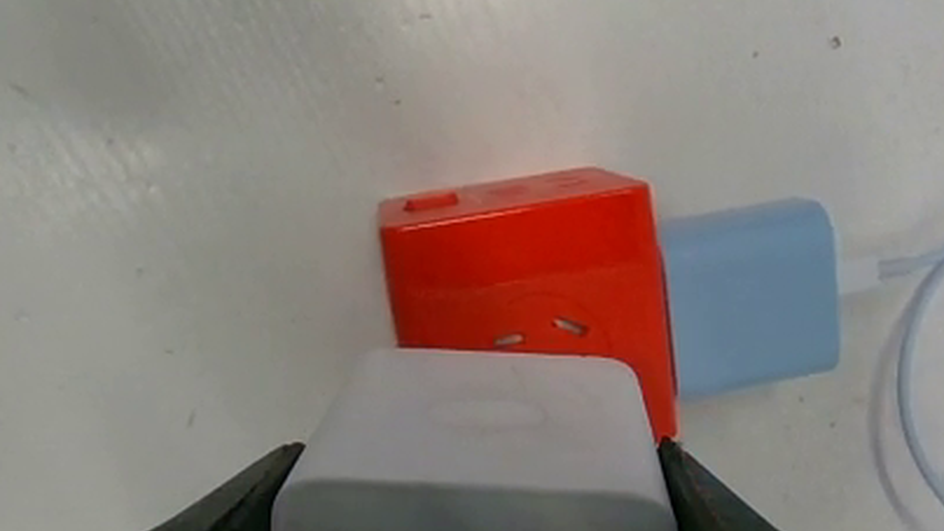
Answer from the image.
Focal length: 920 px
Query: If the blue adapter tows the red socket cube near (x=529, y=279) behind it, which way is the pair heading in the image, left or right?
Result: right
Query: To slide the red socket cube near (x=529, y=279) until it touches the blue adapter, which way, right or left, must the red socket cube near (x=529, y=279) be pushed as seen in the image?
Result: right
